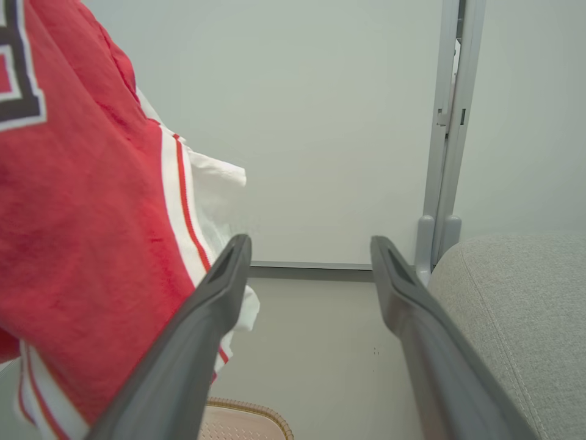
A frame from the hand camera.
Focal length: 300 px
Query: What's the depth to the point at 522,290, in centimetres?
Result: 33.8
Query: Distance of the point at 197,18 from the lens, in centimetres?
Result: 66.6
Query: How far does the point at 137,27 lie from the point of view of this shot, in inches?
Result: 27.4
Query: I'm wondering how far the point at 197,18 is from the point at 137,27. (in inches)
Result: 6.1
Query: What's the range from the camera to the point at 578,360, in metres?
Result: 0.248
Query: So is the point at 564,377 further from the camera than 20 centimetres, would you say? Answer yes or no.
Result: yes
